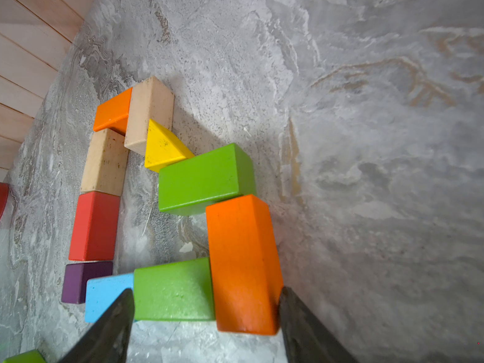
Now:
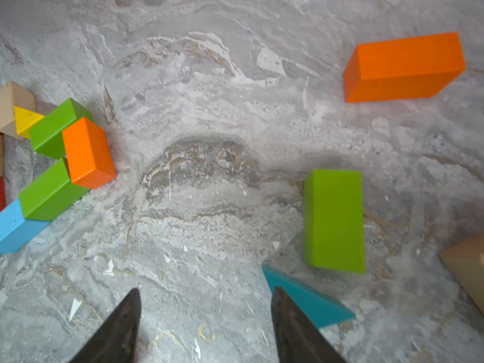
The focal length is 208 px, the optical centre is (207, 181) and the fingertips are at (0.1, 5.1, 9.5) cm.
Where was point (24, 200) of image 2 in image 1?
[137, 285]
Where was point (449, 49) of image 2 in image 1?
out of view
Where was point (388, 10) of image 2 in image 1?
out of view
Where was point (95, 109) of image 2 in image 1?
[260, 157]
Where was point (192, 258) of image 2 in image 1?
out of view
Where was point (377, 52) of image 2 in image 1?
out of view
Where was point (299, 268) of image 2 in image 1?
out of view
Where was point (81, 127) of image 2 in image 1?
[244, 217]
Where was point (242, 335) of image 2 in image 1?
out of view
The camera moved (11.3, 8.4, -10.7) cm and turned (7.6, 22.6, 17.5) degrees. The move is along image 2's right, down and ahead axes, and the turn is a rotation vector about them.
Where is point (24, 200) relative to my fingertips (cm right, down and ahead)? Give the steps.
Same point in image 1: (137, 285)
Lens distortion: small
Corrected for the turn = (137, 285) rotated by (-7.6, -22.6, -17.5) degrees = (70, 389)
Parallax in y = 389 - 200 = 189 px
Pixels from centre = 389 - 181 = 208 px
Depth = (focal length × move down - pixels from centre × move ahead) / parallax = (208 × 8.4 - 208 × (-10.7)) / 189 = (1747.2 - (-2225.6)) / 189 = 3972.8 / 189 = 21.0 cm
Right of the camera = (x - centre x) × depth / focal length = (24 - 207) × 21.0 / 208 = -18.5 cm
Down from the camera = (y - centre y) × depth / focal length = (200 - 181) × 21.0 / 208 = 1.9 cm
Offset = (right, down, depth) - fingertips = (-18.5, 1.9, 21.0) - (0.1, 5.1, 9.5) = (-18.6, -3.2, 11.5) cm
Is that point where the fingertips would close? no
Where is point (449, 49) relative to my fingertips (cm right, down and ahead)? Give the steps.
Same point in image 1: out of view, so can't triangulate
Depth ≈ 13.7 cm
Right of the camera ≈ 16.0 cm
Down from the camera ≈ -8.1 cm
Offset = (right, down, depth) - fingertips = (16.0, -8.1, 13.7) - (0.1, 5.1, 9.5) = (15.9, -13.2, 4.2) cm
Is that point where the fingertips would close? no
